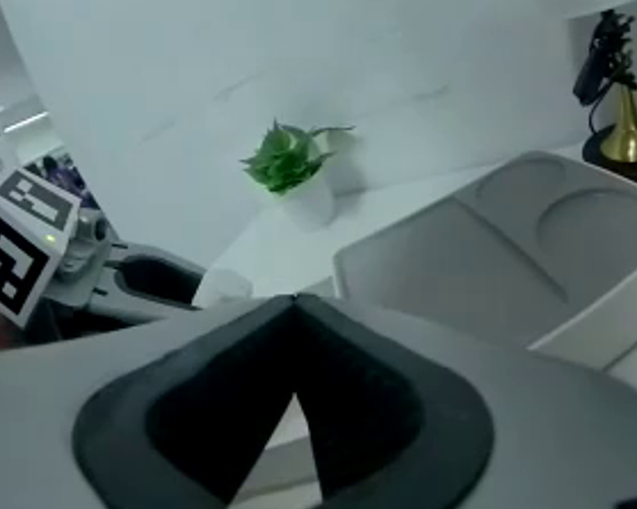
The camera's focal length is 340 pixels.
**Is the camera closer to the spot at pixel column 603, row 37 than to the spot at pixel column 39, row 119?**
yes

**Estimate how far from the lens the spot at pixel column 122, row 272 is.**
25.9 centimetres

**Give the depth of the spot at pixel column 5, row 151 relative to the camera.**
335.3 centimetres

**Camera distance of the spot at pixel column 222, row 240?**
100.3 centimetres

